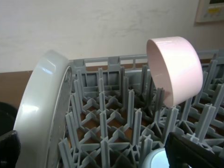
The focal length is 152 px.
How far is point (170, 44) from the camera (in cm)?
22.2
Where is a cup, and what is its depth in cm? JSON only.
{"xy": [155, 160], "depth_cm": 15.2}
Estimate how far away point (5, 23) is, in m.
0.571
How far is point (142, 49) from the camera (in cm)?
60.0
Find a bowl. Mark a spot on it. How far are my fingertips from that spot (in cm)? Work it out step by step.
Where the fingertips would meet: pixel (90, 138), depth ≈ 9.5 cm
Bowl: pixel (176, 70), depth ≈ 20.6 cm
Forward = object depth - fingertip depth = 20.6 - 9.5 = 11.1 cm
Right of the fingertips ≈ 11.7 cm
Down from the fingertips ≈ -5.3 cm
Total distance = √(forward² + right² + down²) = √(11.1² + 11.7² + (-5.3)²) = 17.0 cm
